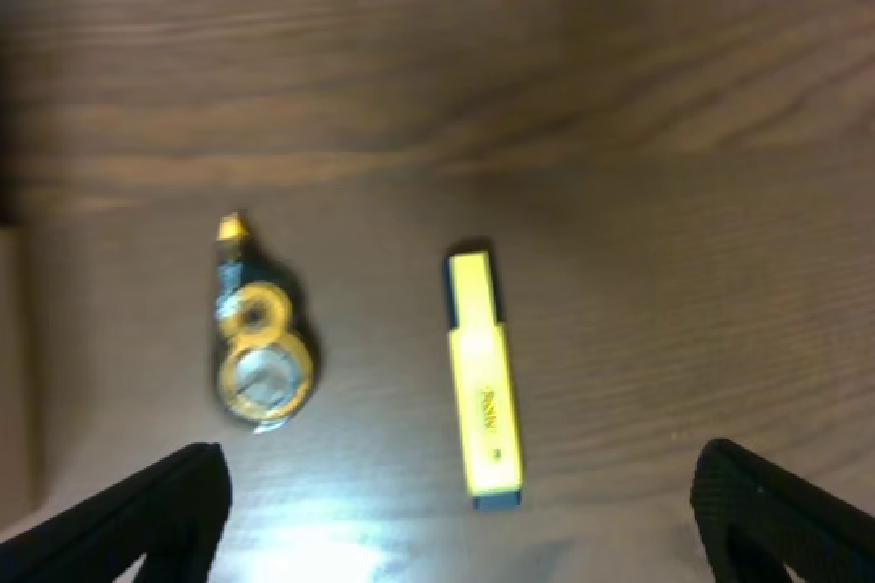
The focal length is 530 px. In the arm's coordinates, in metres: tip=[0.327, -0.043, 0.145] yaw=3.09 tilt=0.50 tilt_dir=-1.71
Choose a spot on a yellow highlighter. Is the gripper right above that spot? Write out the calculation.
Yellow highlighter: at (488, 428)
Spot straight below the gripper: (442, 386)
Error right in the picture ≈ 0.021 m
Error up in the picture ≈ -0.017 m
Picture right, in the arm's axes = (cos(yaw), sin(yaw)) = (cos(3.09), sin(3.09)) = (-0.999, 0.052)
Picture up, in the arm's axes = (-sin(yaw), cos(yaw)) = (-0.052, -0.999)
Move = error right × picture right + error up × picture up = 0.021 × (-0.999, 0.052) + (-0.017) × (-0.052, -0.999) = (-0.020, 0.018) m
Goal = tip + move = (0.327, -0.043) + (-0.020, 0.018) = (0.307, -0.025) m
Length of the move = √((-0.020)² + 0.018²) = 0.027 m
Lined up (within 0.02 m)? 0.027 ≥ 0.02, so no
